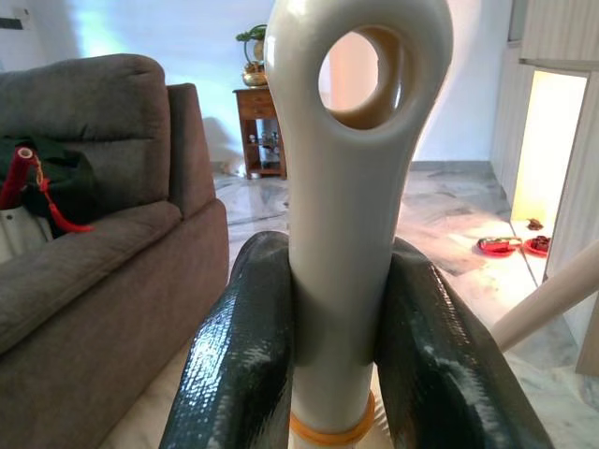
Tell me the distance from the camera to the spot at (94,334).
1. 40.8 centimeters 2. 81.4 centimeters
2
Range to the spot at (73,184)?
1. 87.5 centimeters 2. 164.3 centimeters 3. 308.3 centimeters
1
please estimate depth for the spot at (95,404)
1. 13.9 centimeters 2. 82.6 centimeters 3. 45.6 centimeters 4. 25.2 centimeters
2
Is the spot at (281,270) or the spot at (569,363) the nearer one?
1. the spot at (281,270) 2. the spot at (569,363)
1
